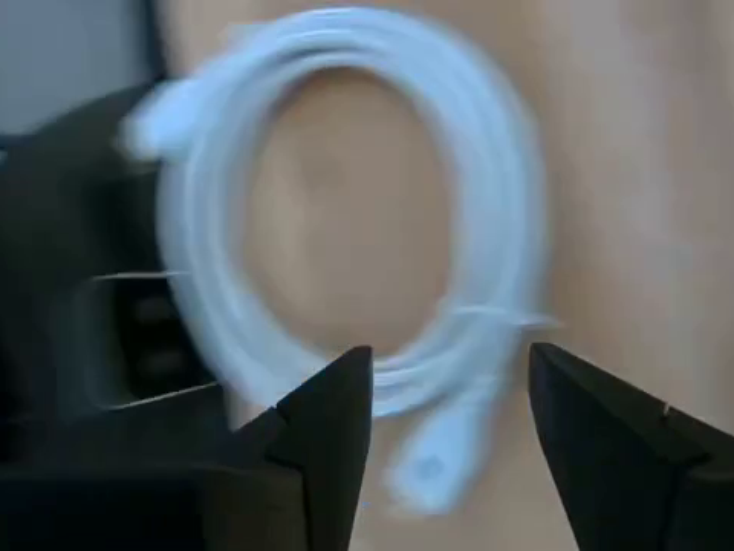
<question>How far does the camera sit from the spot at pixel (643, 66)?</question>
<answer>13.2 centimeters</answer>
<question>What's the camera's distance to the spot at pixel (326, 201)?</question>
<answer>18.1 centimeters</answer>
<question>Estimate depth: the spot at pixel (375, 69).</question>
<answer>16.6 centimeters</answer>
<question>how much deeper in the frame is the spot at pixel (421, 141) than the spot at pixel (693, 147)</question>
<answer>3.6 centimeters</answer>
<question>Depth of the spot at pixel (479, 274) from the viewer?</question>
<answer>14.5 centimeters</answer>
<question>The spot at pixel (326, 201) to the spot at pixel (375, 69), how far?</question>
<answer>4.8 centimeters</answer>
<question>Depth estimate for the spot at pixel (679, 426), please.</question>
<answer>6.3 centimeters</answer>
